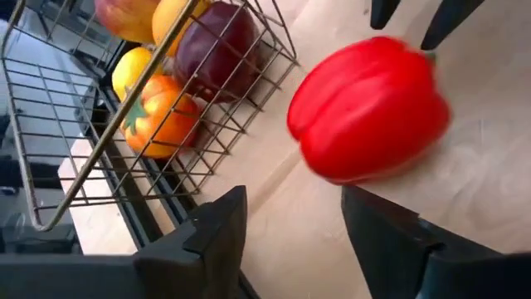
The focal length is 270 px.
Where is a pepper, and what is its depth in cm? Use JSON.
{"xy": [369, 110], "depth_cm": 12.6}
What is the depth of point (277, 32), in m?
0.254
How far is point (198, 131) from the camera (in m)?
0.284
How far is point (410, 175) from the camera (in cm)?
17.5
